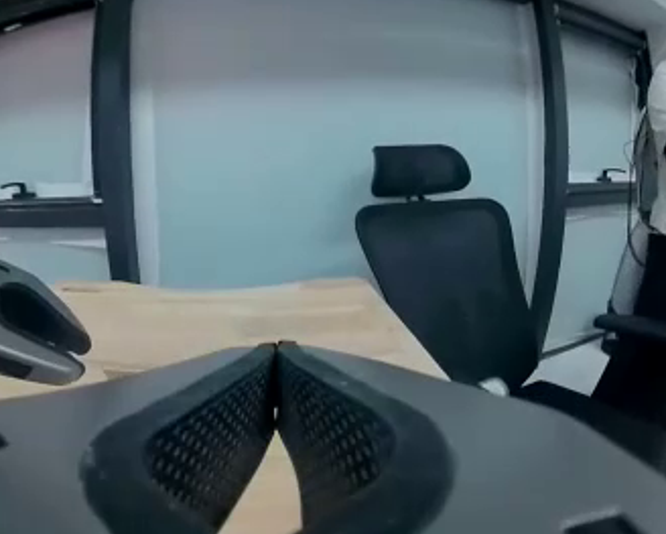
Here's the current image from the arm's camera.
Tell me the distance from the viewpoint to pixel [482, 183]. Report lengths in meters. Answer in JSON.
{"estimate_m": 1.128}
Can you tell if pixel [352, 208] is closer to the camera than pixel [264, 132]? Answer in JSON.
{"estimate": false}
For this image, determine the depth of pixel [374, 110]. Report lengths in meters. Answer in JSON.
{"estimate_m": 0.955}
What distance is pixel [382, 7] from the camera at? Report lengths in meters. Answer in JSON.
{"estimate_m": 0.835}
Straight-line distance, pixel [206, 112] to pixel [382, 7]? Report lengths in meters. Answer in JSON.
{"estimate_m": 0.735}
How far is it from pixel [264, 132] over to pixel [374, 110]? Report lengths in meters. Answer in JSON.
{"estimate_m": 0.385}
